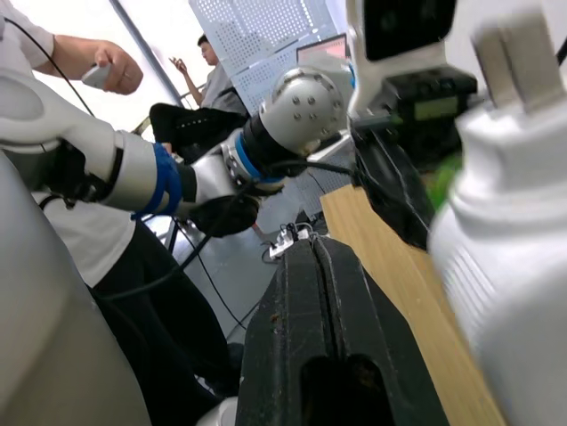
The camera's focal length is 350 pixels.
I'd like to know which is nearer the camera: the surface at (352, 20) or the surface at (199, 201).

surface at (352, 20)

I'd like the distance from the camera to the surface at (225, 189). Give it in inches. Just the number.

13.4

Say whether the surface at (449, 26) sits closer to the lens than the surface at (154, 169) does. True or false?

True.

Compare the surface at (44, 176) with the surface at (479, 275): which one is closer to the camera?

surface at (479, 275)

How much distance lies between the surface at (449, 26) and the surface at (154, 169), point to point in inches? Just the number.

9.8

